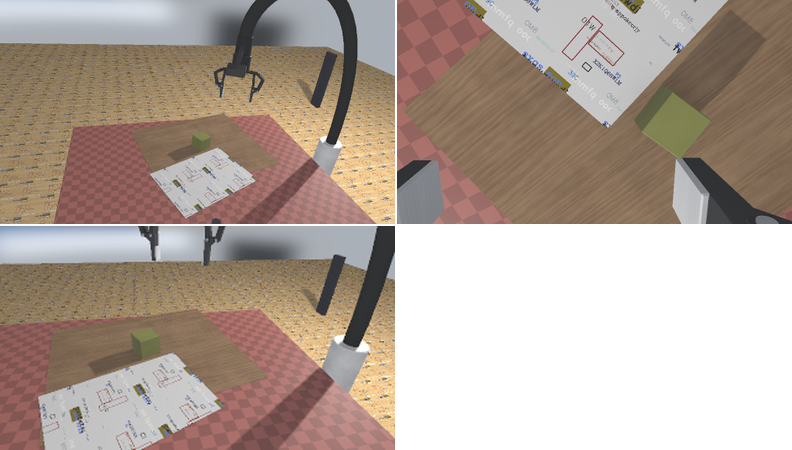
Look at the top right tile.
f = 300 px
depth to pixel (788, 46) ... 13.4 inches
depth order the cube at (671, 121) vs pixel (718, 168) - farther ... Pixel (718, 168)
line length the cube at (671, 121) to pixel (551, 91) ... 5.4 inches
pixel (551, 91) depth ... 13.6 inches
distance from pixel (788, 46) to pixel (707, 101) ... 4.2 inches
